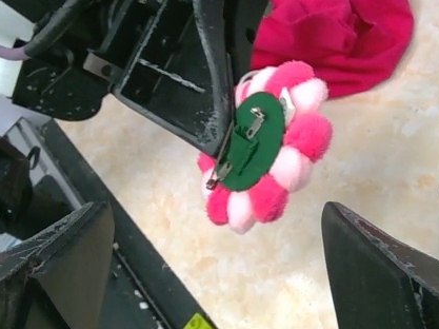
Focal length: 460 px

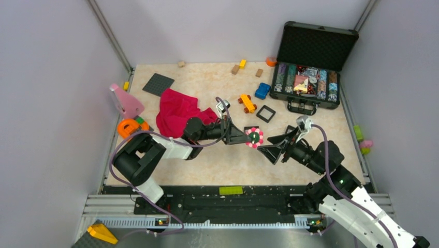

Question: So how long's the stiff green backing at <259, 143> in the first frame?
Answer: about 1.6 inches

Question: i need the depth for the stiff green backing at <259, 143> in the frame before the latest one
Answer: about 6.9 inches

